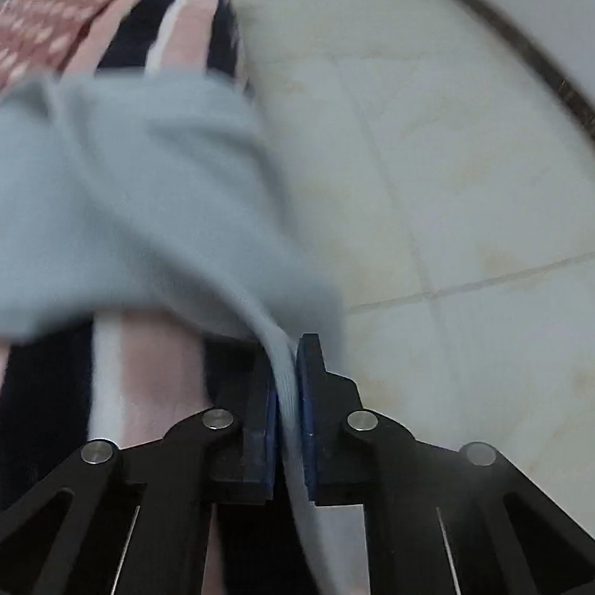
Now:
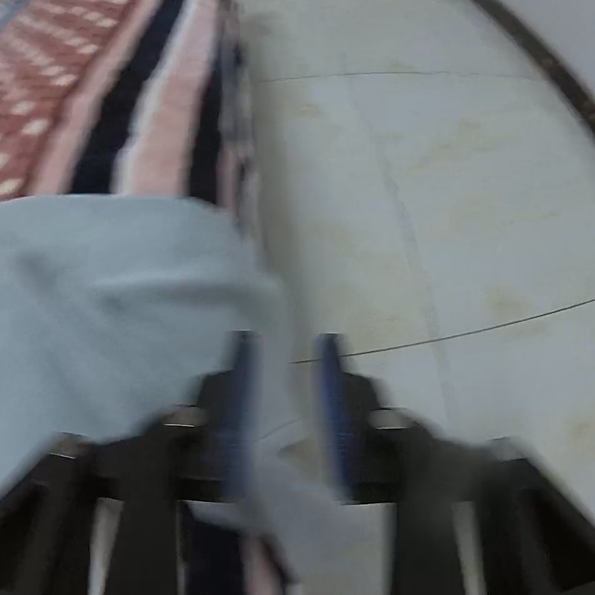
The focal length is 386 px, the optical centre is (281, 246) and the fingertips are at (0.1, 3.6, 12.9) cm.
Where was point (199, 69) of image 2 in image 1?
[208, 4]
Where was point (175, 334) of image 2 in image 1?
[217, 164]
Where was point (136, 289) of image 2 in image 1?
[180, 125]
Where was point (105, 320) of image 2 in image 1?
[156, 144]
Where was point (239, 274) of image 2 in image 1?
[261, 134]
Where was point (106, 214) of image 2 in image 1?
[144, 83]
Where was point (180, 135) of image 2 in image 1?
[201, 38]
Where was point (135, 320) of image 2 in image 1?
[181, 145]
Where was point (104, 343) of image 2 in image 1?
[156, 163]
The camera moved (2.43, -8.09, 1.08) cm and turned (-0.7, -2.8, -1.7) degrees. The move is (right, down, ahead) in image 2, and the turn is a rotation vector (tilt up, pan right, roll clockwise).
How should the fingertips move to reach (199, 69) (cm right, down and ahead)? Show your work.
Same point in image 1: (208, 4)
Lens distortion: too large to triangulate
Depth ~ 28.4 cm
Right of the camera ~ -6.6 cm
Down from the camera ~ -14.3 cm
Offset = (right, down, depth) - fingertips = (-6.6, -14.3, 28.4) - (0.1, 3.6, 12.9) = (-6.7, -17.9, 15.5) cm
Is that point where the fingertips would close? no
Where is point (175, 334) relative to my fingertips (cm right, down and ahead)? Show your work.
Same point in image 1: (217, 164)
Lens distortion: small
With the camera's turn undone = (217, 164) rotated by (0.7, 2.8, 1.7) degrees = (239, 158)
Parallax in y = 158 - 334 = -176 px
Pixels from centre = 158 - 246 = -88 px
Depth = (focal length * move down - pixels from centre * move ahead) / parallax = (386 * (-8.09) - (-88) * 1.08) / (-176) = (-3122.74 - (-95.04)) / (-176) = -3027.7 / (-176) = 17.2 cm
Right of the camera ~ -5.0 cm
Down from the camera ~ 4.1 cm
Offset = (right, down, depth) - fingertips = (-5.0, 4.1, 17.2) - (0.1, 3.6, 12.9) = (-5.1, 0.5, 4.3) cm
Is that point where the fingertips would close? no
